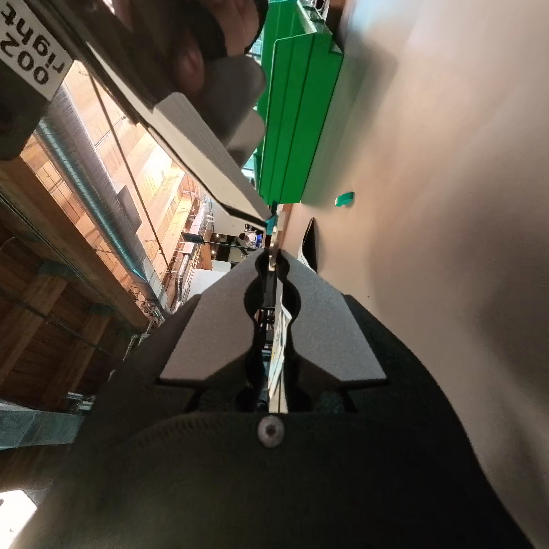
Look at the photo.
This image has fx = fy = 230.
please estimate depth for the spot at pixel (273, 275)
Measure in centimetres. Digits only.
246.9

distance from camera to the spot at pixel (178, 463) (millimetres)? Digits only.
45

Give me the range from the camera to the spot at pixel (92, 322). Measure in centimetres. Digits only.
389.0

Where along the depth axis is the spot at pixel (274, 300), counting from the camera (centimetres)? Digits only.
230.0

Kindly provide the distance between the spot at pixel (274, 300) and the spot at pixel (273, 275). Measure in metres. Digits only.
0.297

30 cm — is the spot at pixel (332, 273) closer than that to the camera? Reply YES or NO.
YES.

